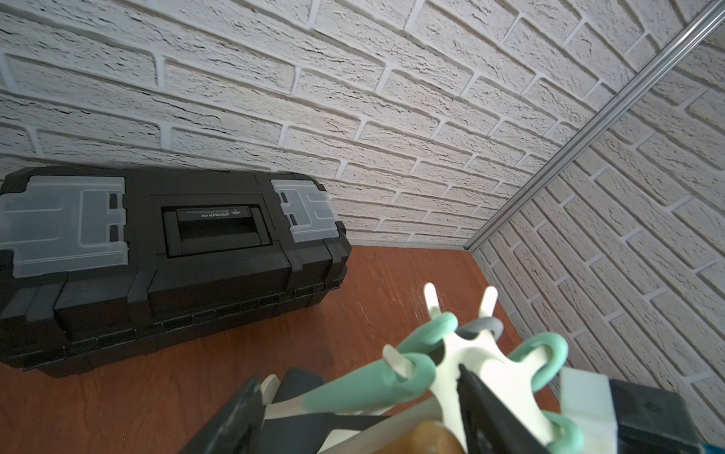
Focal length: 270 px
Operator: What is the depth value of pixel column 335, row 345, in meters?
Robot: It's roughly 0.514 m from the lens.
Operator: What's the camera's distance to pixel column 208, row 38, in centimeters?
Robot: Depth: 34.9 cm.
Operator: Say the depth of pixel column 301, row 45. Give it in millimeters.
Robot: Around 382 mm.
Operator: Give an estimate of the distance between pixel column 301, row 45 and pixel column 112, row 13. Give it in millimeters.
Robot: 212 mm
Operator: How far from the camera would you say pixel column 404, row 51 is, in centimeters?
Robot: About 42.8 cm from the camera.
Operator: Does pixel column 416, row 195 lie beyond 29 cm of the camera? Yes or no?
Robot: Yes
